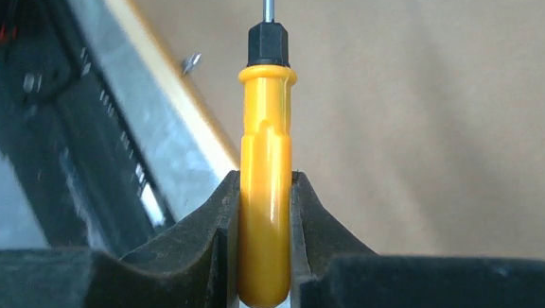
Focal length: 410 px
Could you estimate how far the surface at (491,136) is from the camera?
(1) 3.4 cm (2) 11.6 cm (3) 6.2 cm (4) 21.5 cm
(4)
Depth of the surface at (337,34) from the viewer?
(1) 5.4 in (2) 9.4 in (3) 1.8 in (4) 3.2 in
(2)
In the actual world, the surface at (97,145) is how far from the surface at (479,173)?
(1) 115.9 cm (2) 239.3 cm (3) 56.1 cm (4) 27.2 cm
(4)
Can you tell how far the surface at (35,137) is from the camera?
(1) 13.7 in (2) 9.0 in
(1)
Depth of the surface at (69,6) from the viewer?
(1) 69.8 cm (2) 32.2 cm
(2)
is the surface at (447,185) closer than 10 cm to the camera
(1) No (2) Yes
(1)
